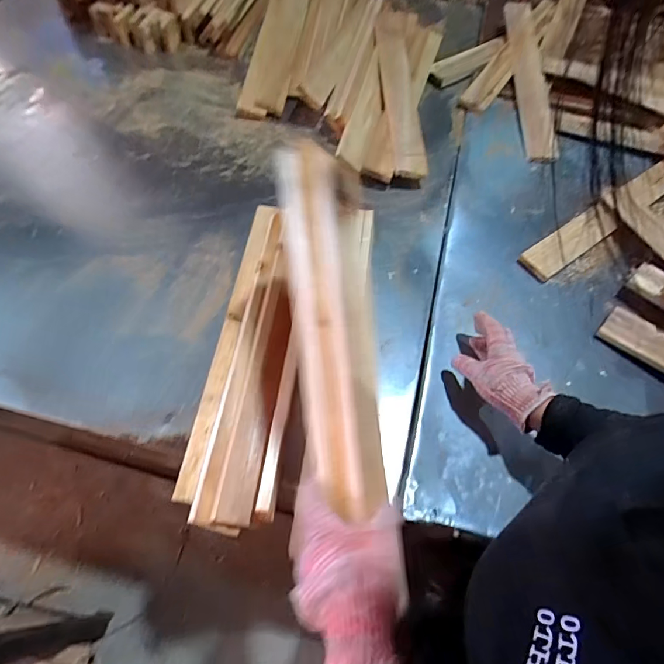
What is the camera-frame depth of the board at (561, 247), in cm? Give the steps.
Opposite edges: (529, 271), (611, 211)
True span across the line of sight ≈ 17.8 cm
Apparent span = √((611 - 529)² + (271 - 211)²) = 102 px
Focal length ≈ 430 px
Depth = focal length · true span / apparent span = 430 · 17.8 / 102 = 75.0 cm
